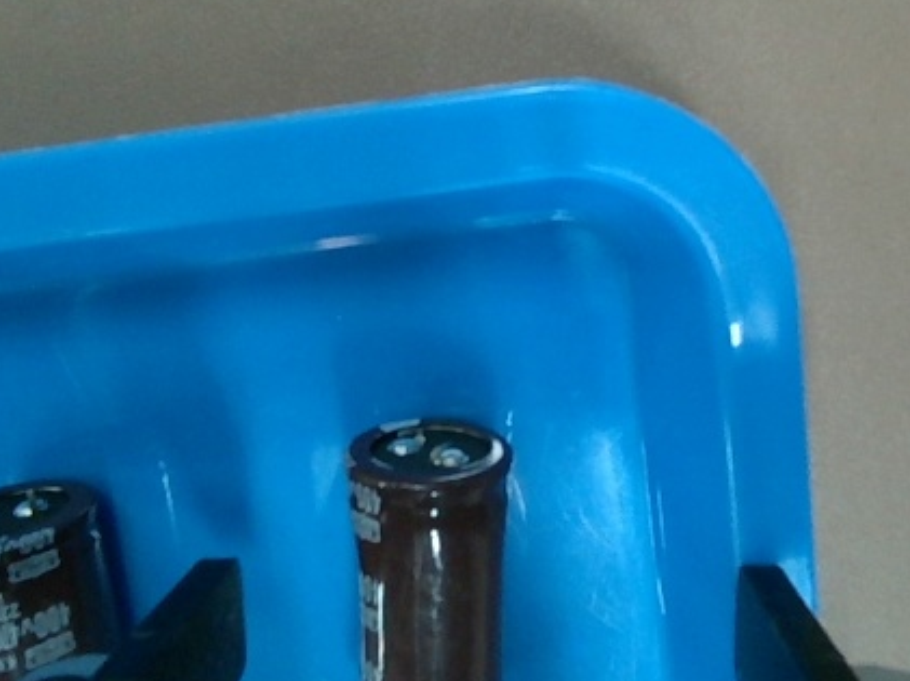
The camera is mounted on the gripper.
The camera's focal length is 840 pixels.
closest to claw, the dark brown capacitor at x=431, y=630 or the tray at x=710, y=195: the dark brown capacitor
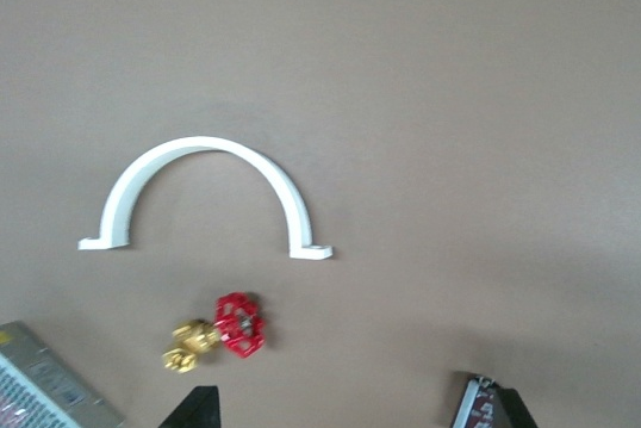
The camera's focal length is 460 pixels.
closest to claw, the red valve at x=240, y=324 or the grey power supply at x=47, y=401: the red valve
